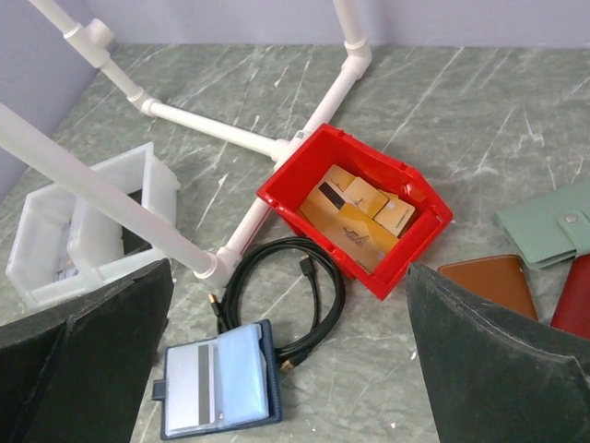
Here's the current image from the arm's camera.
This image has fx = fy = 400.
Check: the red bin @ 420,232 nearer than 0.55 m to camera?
yes
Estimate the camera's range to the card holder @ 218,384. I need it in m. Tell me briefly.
Estimated at 0.444 m.
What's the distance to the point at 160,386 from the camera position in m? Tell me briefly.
Estimated at 0.468 m.
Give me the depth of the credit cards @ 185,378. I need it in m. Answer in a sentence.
It's about 0.461 m away.
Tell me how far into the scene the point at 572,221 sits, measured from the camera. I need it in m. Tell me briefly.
Looks like 0.368 m.
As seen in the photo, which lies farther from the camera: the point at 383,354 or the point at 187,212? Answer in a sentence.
The more distant is the point at 187,212.
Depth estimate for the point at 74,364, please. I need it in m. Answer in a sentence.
That's 0.086 m.
